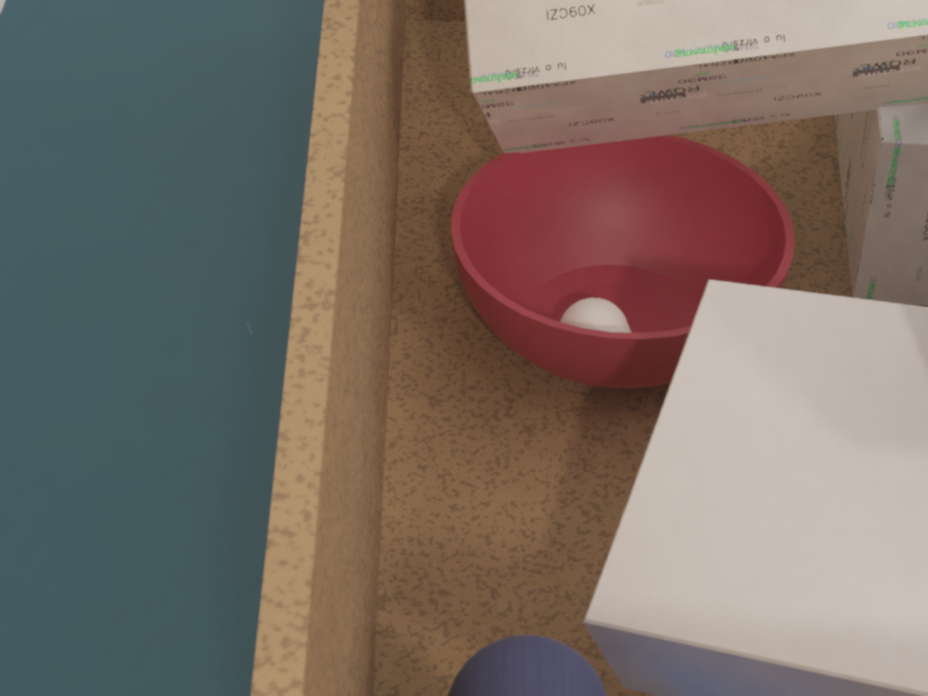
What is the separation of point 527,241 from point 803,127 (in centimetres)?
15.1

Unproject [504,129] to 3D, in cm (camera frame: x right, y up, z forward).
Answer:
(1.4, 7.6, 69.2)

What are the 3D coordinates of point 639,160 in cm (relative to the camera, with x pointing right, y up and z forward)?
(6.4, 6.9, 73.3)

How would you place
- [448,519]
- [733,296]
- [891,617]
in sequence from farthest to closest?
[448,519], [733,296], [891,617]

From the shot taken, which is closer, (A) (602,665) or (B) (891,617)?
(B) (891,617)

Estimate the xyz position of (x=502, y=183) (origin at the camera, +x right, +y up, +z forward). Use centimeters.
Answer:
(1.4, 5.9, 71.9)

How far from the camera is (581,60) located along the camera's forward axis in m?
0.65

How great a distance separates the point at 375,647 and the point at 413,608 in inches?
0.76

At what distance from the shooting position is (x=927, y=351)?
1.763 feet

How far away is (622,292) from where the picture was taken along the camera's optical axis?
72.7 cm

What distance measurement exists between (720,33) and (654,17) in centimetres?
2.2

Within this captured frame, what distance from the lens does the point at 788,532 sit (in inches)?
20.50

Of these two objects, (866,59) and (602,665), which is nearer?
(602,665)

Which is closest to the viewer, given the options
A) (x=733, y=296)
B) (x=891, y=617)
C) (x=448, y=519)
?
(x=891, y=617)

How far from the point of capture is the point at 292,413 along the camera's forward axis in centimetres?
36.6

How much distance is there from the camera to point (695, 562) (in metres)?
0.53

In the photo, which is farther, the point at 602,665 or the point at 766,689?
the point at 602,665

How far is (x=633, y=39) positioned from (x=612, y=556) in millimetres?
194

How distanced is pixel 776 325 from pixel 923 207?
6.52 inches

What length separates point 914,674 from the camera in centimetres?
48.8

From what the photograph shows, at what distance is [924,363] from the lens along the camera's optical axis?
1.757 feet

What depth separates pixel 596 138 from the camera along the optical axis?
0.71m

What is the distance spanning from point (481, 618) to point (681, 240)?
186 mm
